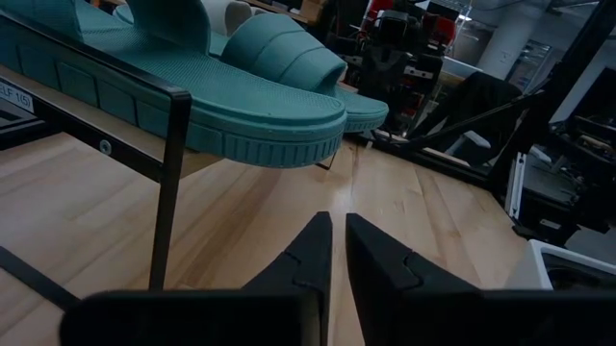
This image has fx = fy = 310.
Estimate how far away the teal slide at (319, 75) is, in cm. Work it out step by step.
Physical span ≈ 14.6 cm
Opposite edges: (238, 29), (386, 113)
Span in pixels = √((386 − 238)² + (113 − 29)²) = 170 px
Distance from the camera = focal length × physical span ÷ span in pixels = 310 × 14.6 ÷ 170 = 26.6 cm
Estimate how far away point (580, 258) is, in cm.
21.3
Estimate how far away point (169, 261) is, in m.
0.284
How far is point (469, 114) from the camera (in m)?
2.162
